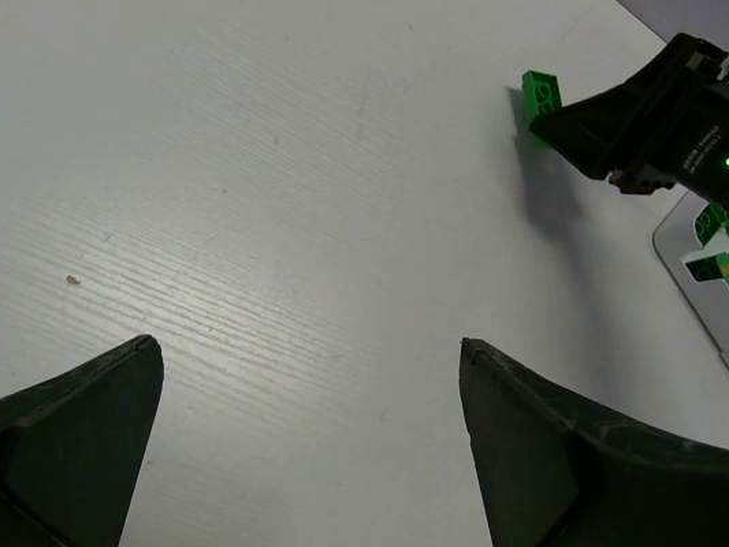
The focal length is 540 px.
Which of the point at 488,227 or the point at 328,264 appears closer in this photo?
the point at 328,264

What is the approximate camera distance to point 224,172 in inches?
12.87

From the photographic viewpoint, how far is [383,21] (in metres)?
0.42

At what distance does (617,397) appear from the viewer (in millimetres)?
447

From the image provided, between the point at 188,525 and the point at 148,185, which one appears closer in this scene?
the point at 188,525

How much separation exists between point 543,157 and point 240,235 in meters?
0.28

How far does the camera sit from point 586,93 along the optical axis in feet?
1.71

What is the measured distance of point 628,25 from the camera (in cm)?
58.4

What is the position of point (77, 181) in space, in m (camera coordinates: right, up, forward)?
(-0.157, 0.051, 0.284)

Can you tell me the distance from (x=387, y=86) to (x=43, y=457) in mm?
370

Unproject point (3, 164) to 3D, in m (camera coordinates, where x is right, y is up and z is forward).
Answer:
(-0.189, 0.057, 0.268)

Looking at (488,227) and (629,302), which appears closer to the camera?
(488,227)

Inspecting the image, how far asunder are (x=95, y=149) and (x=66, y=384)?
233mm

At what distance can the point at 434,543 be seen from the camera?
337 millimetres

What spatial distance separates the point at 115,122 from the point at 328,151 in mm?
136

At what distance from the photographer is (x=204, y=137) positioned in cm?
32.6

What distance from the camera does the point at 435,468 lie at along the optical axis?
350 millimetres

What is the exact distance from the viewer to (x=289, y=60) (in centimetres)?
36.9

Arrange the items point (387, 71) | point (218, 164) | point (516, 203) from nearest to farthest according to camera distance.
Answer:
1. point (218, 164)
2. point (387, 71)
3. point (516, 203)

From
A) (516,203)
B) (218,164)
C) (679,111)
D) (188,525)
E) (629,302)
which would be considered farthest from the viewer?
(629,302)

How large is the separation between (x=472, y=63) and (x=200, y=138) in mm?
248

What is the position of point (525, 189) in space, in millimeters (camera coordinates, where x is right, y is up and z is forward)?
(132, 69, 452)

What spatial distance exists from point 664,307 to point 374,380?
12.38 inches
